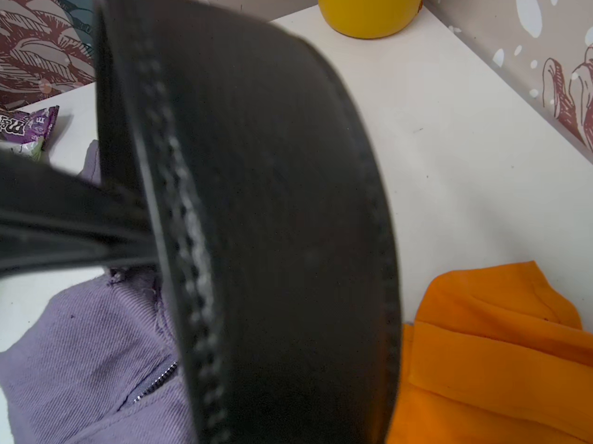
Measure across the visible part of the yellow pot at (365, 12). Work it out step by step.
True size ≈ 14.0 cm
Edge pixels: (322, 13), (417, 13)
Size in pixels = 417 - 322 = 95 px
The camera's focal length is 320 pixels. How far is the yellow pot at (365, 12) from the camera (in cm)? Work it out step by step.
Depth = focal length * true size / size in pixels = 320 * 14.0 / 95 = 47.2 cm
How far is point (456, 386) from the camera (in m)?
0.255
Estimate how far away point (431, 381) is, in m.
0.262
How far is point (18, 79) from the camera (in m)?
0.492
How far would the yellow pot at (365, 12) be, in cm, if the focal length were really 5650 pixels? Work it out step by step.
Depth = focal length * true size / size in pixels = 5650 * 14.0 / 95 = 832.6 cm
